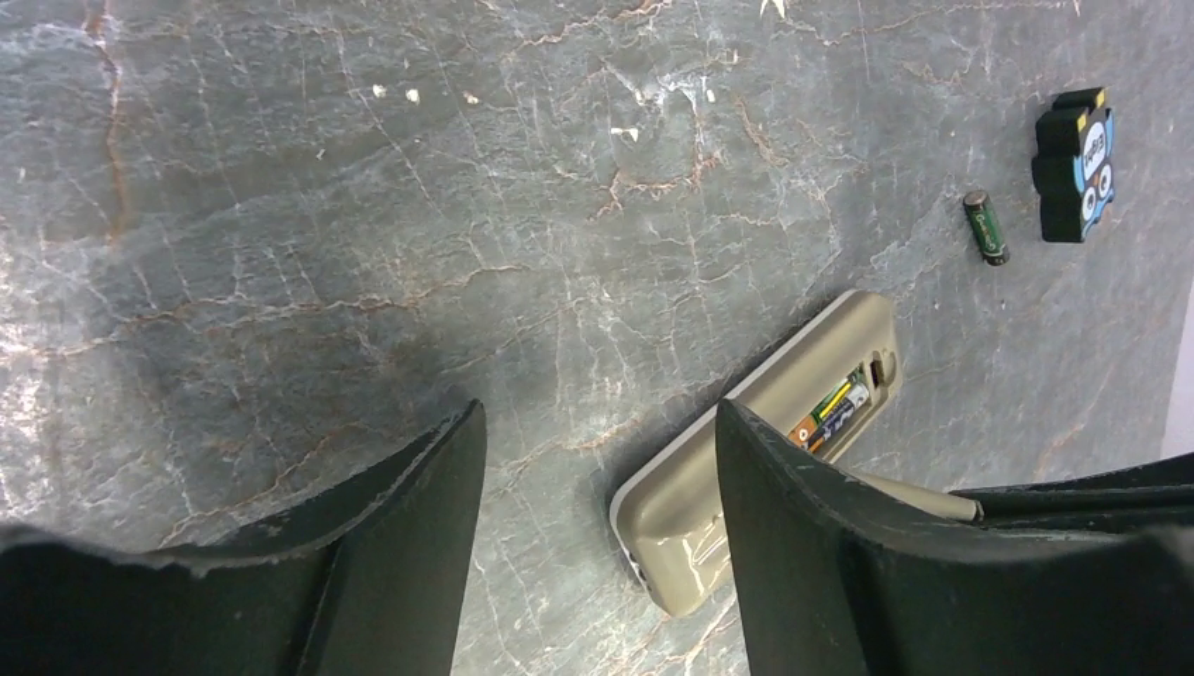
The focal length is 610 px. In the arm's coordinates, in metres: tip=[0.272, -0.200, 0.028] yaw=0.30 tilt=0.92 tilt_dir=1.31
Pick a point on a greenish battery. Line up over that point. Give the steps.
Greenish battery: pixel (976, 203)
Spot straight below the gripper: (556, 399)
Error right in the picture: about 0.215 m
Error up in the picture: about 0.060 m
Picture right, in the arm's axes = (cos(yaw), sin(yaw)) = (cos(0.30), sin(0.30)) = (0.955, 0.296)
Picture up, in the arm's axes = (-sin(yaw), cos(yaw)) = (-0.296, 0.955)
Move = error right * picture right + error up * picture up = 0.215 * (0.955, 0.296) + 0.060 * (-0.296, 0.955) = (0.188, 0.121) m
Target = tip + move = (0.272, -0.200) + (0.188, 0.121) = (0.460, -0.079) m
Distance to move = sqrt(0.188^2 + 0.121^2) = 0.224 m
Lined up to begin with (within 0.02 m)? 0.224 >= 0.02, so no
